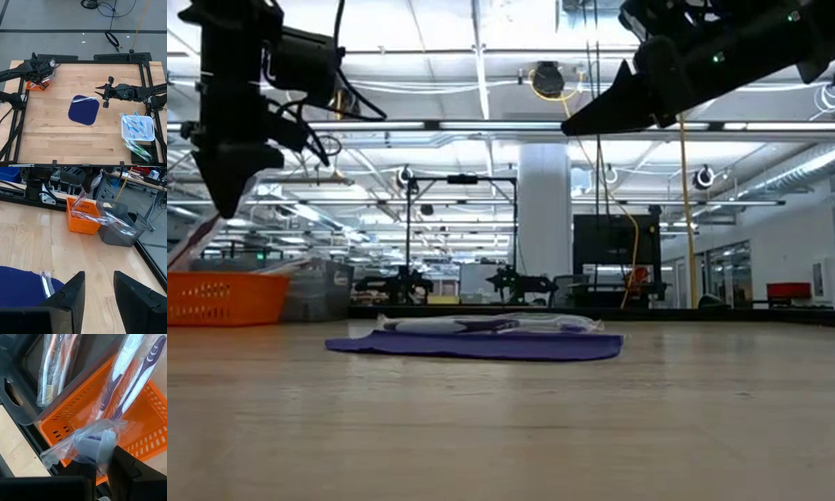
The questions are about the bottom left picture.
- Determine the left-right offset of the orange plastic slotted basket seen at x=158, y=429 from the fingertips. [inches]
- right 3.3 inches
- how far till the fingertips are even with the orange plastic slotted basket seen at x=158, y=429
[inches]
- 3.2 inches
